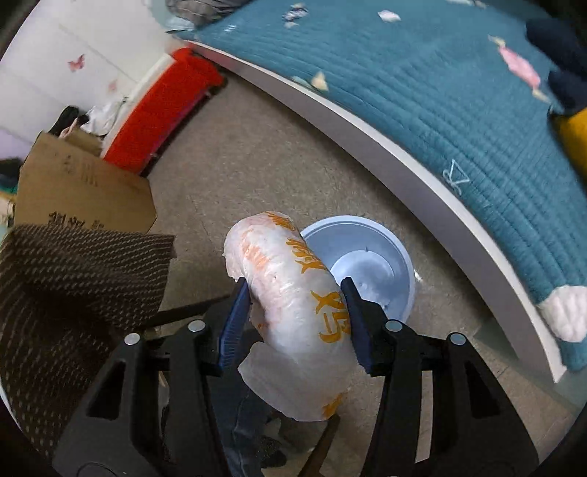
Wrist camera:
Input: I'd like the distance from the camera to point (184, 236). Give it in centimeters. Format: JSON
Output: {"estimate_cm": 92.5}
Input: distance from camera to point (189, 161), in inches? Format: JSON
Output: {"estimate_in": 40.9}
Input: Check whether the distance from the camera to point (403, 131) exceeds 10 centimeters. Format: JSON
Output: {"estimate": true}
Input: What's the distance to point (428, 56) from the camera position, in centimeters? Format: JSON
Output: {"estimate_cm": 20.6}
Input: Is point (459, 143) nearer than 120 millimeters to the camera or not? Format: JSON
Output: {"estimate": false}
